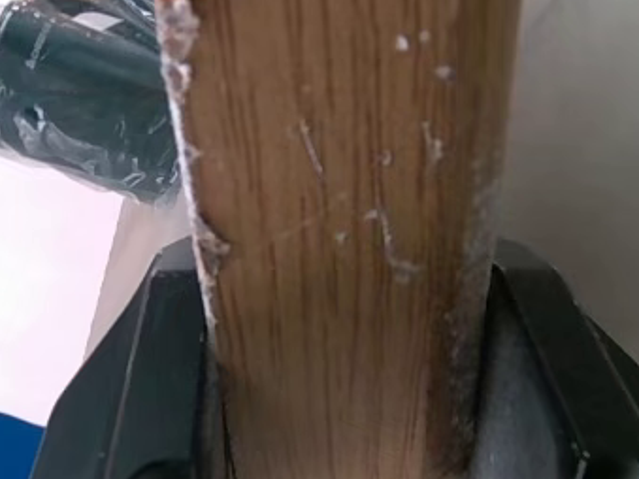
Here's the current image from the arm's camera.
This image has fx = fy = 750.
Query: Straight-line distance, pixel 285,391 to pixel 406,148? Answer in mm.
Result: 29
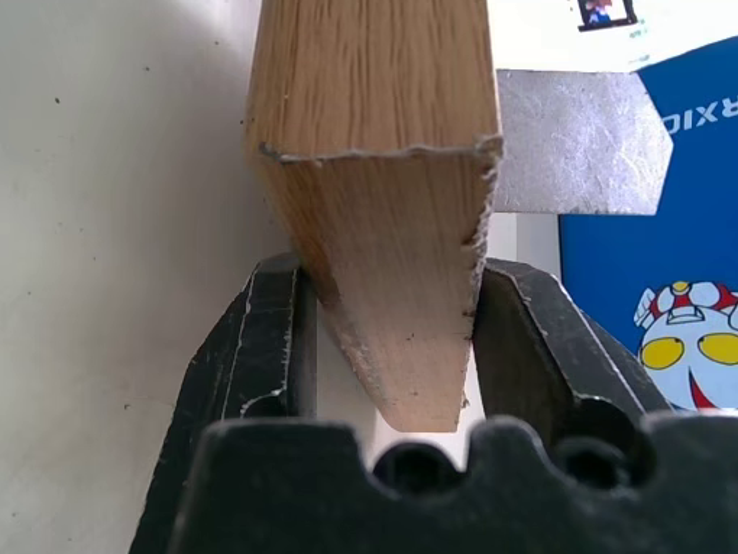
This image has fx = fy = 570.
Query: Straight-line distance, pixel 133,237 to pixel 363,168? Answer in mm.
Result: 80
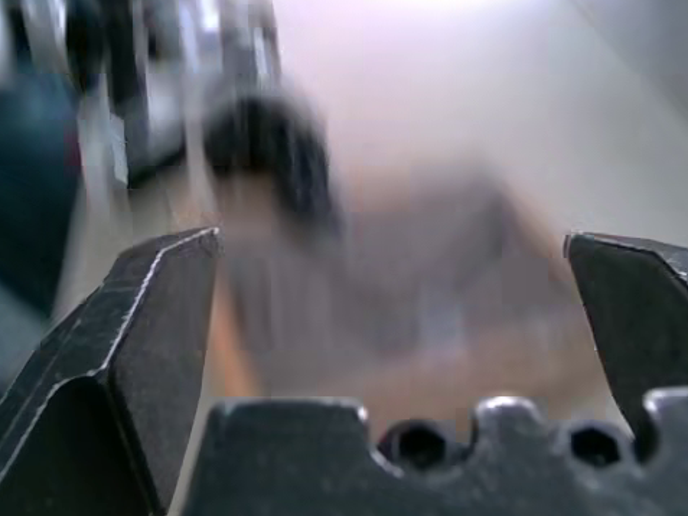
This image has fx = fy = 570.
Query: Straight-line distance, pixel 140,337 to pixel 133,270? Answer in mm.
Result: 12
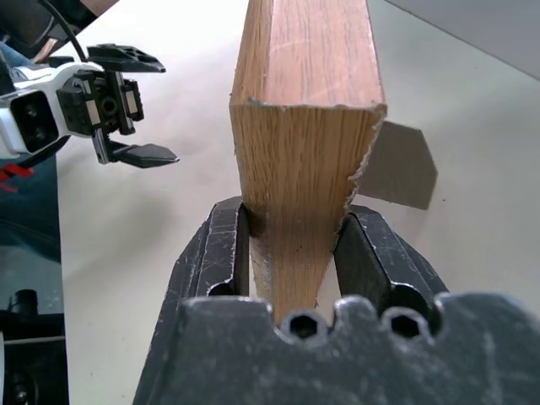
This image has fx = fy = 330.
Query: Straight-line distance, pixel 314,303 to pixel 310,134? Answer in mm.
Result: 91
